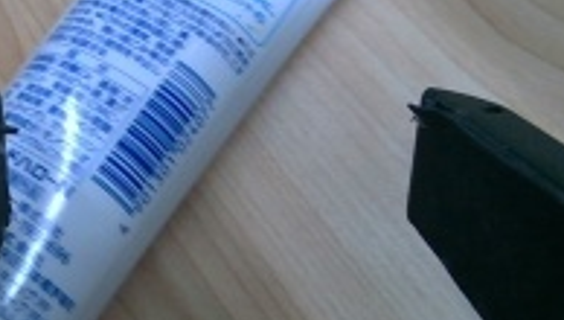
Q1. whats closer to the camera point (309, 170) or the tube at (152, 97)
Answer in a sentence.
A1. The tube at (152, 97) is closer to the camera.

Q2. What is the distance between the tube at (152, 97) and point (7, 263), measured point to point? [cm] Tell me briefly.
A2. Estimated: 4.1 centimetres.

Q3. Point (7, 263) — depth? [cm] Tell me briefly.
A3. Around 10.4 centimetres.

